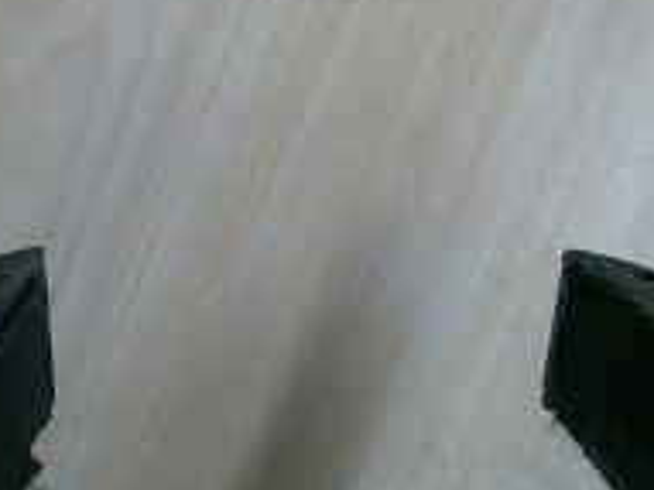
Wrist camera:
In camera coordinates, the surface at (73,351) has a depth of fifteen centimetres.
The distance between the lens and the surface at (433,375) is fifteen centimetres.
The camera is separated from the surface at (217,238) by fifteen centimetres.
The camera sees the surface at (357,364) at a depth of fifteen centimetres.
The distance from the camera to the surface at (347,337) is fifteen centimetres.
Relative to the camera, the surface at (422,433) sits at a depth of fifteen centimetres.
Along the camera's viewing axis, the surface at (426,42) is sixteen centimetres out.
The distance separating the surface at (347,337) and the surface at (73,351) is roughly six centimetres.
